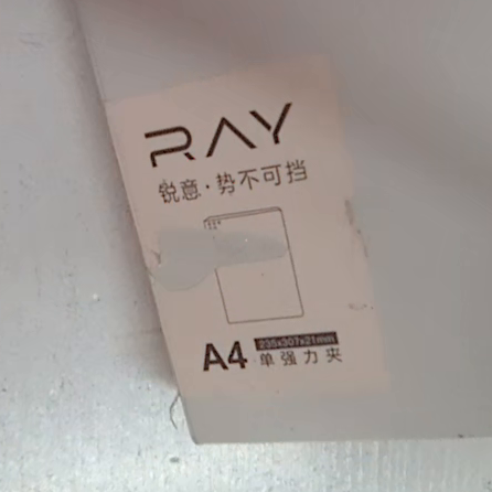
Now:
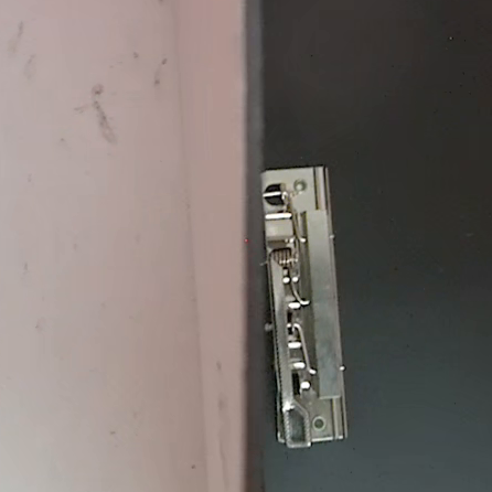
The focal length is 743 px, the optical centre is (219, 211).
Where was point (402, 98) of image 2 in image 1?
out of view
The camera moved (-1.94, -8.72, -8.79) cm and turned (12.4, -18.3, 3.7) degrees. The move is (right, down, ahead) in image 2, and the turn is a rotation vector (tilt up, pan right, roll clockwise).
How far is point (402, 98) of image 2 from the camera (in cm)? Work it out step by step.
In image 1: out of view, so can't triangulate
Estimated depth: about 30.4 cm
